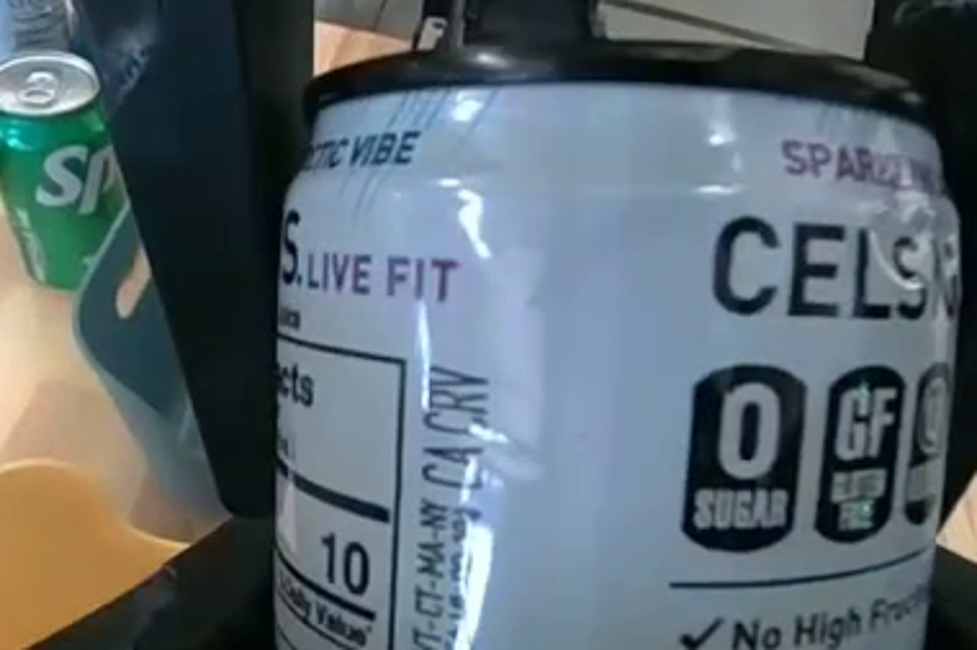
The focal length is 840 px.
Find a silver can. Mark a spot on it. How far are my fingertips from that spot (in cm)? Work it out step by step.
Where the fingertips would meet: pixel (547, 500), depth ≈ 11.0 cm
Silver can: pixel (620, 253), depth ≈ 4.9 cm
Forward = object depth - fingertip depth = 4.9 - 11.0 = -6.1 cm
Right of the fingertips ≈ -0.1 cm
Down from the fingertips ≈ -2.5 cm
Distance = √(forward² + right² + down²) = √((-6.1)² + (-0.1)² + (-2.5)²) = 6.6 cm
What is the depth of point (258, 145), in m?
0.061
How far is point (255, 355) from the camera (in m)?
0.068
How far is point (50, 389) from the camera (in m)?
0.435
